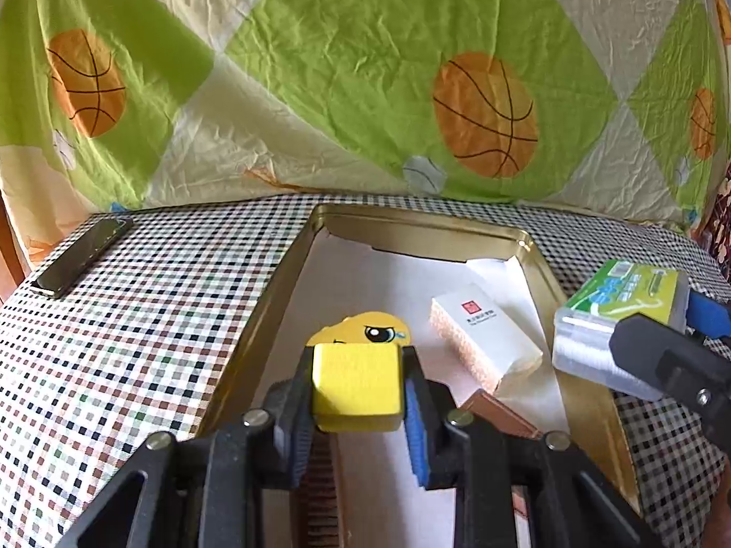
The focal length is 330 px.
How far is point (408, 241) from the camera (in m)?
0.295
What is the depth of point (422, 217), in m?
0.284
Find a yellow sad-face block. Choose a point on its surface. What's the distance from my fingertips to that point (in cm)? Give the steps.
Where the fingertips would meet: pixel (357, 358), depth: about 13.1 cm
Yellow sad-face block: pixel (372, 327), depth: about 18.3 cm
Ahead = object depth - fingertip depth = 18.3 - 13.1 = 5.2 cm
Right of the fingertips: about 0.8 cm
Down from the fingertips: about -0.5 cm
Distance = sqrt(ahead^2 + right^2 + down^2) = sqrt(5.2^2 + 0.8^2 + (-0.5)^2) = 5.3 cm
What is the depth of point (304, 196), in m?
0.415
